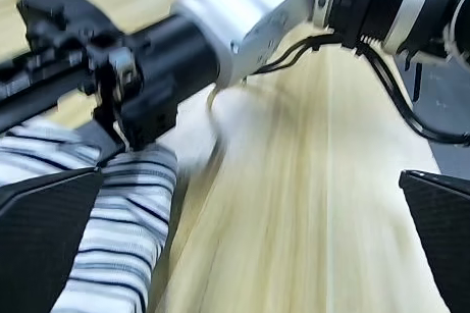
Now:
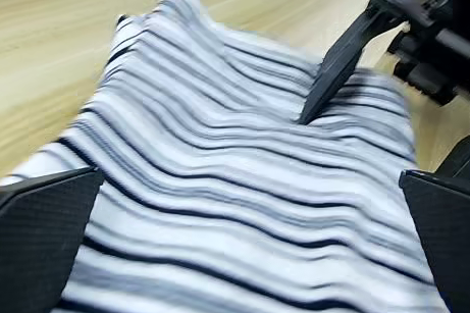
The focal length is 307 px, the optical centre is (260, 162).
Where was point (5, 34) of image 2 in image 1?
out of view
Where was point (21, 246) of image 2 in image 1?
on the gripper
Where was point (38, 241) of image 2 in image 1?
on the gripper
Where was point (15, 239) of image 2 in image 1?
on the gripper
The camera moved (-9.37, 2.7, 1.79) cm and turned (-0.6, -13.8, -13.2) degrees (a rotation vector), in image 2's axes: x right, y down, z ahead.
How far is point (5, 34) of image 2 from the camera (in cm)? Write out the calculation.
In image 1: out of view, so can't triangulate
Estimated depth ≈ 20.4 cm
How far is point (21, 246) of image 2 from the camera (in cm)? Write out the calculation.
In image 1: it moves with the camera, so can't triangulate
Estimated depth ≈ 6.3 cm
